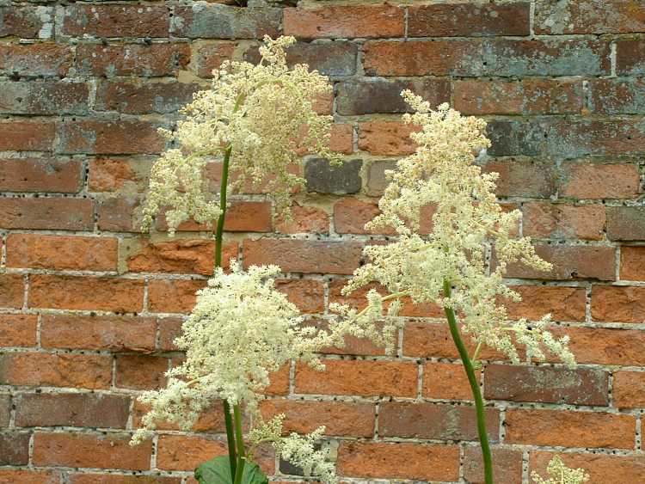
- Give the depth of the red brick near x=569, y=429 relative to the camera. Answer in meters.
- around 2.403m
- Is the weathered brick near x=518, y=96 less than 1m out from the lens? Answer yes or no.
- no
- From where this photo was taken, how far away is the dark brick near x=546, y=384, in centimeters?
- around 241.3cm
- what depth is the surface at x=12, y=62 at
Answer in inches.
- around 101.1in
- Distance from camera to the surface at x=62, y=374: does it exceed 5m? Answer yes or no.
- no
